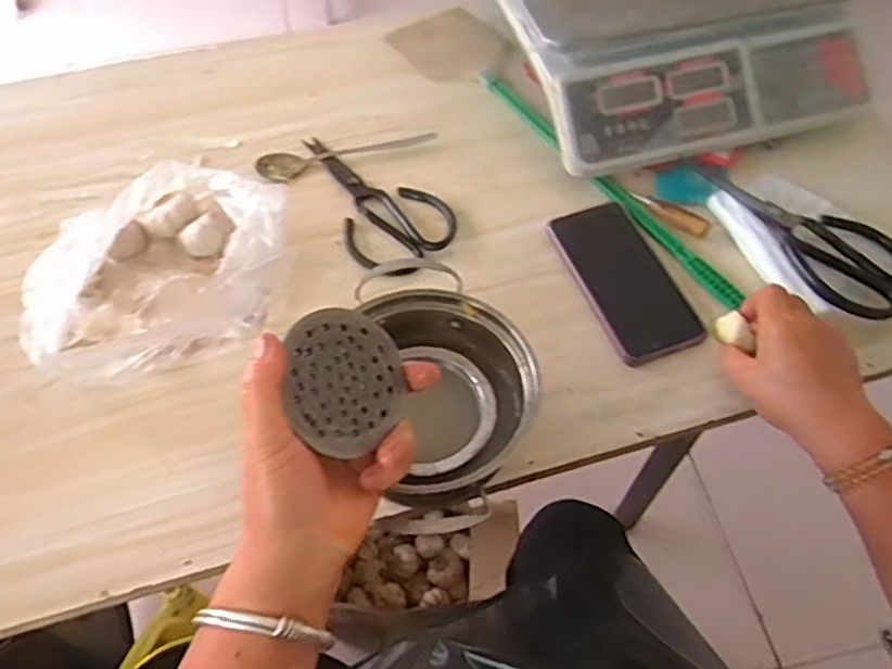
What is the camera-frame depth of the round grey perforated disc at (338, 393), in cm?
40.1
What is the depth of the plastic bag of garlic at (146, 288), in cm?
59.9
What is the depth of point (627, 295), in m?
0.627
